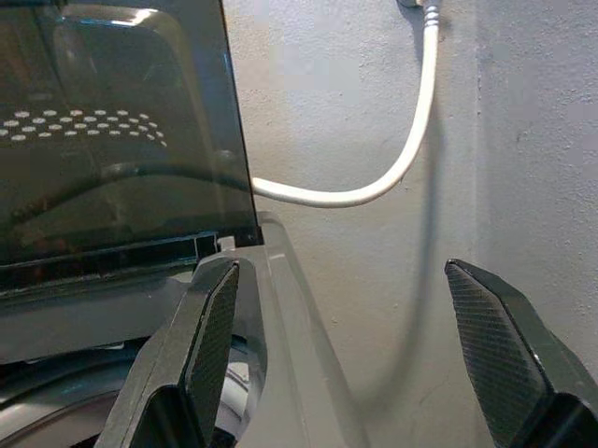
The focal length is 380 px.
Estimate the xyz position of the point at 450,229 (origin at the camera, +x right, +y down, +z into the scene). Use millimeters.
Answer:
(266, 18, 663)

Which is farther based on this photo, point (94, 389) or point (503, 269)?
point (503, 269)

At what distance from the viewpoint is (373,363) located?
71.4 cm

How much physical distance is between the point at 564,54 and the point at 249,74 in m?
0.398

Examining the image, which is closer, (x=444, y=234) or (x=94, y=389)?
(x=94, y=389)

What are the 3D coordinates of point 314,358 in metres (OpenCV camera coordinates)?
(0.009, 0.085, 0.230)

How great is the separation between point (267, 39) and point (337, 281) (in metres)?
0.402

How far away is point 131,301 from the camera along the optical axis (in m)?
0.410

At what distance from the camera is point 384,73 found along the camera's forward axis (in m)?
0.575

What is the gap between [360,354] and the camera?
70.4 centimetres

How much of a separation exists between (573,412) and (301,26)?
576 mm

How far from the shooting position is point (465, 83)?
598 mm

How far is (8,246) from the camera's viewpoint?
40.9cm

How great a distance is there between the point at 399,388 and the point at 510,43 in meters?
0.621

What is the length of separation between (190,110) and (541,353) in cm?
38.4

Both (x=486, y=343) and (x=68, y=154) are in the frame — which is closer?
(x=486, y=343)

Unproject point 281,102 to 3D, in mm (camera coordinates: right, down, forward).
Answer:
(-26, -175, 567)

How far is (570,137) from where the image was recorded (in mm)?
449

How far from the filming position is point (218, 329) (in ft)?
0.291

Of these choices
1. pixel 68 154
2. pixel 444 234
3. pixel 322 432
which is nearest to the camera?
pixel 322 432

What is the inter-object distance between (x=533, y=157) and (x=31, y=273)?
62.7 centimetres

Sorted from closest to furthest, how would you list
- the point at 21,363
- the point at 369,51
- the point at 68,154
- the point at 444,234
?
the point at 68,154, the point at 21,363, the point at 369,51, the point at 444,234

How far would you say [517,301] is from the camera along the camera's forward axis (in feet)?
0.275
